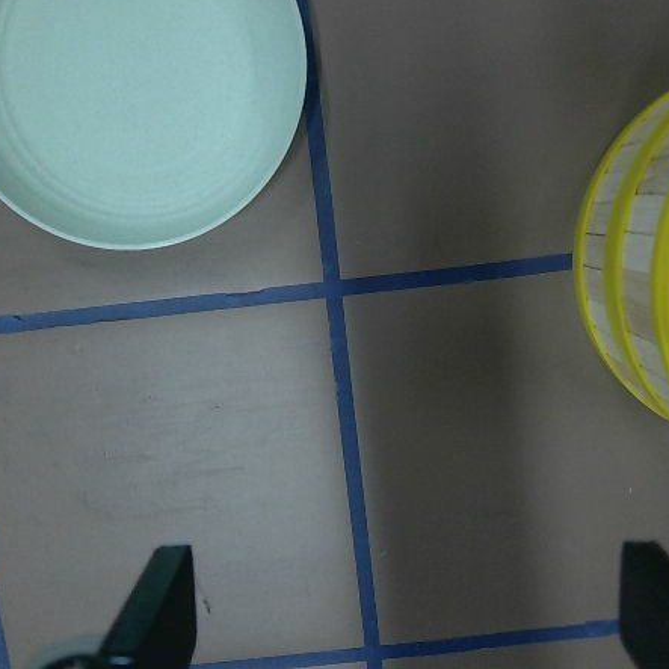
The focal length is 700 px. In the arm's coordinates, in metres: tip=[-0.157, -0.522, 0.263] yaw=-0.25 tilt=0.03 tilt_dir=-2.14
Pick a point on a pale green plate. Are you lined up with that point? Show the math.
Pale green plate: pixel (118, 89)
Going straight down, the gripper lands at: (373, 343)
Gap right in the picture ≈ -0.146 m
Gap up in the picture ≈ 0.150 m
Picture right, in the arm's axes = (cos(yaw), sin(yaw)) = (cos(-0.25), sin(-0.25)) = (0.969, -0.247)
Picture up, in the arm's axes = (-sin(yaw), cos(yaw)) = (0.247, 0.969)
Move = gap right * picture right + gap up * picture up = -0.146 * (0.969, -0.247) + 0.150 * (0.247, 0.969) = (-0.104, 0.181) m
Goal = tip + move = (-0.157, -0.522) + (-0.104, 0.181) = (-0.261, -0.341) m
Distance to move = sqrt((-0.104)^2 + 0.181^2) = 0.209 m
Lined up (within 0.02 m)? 0.209 >= 0.02, so no
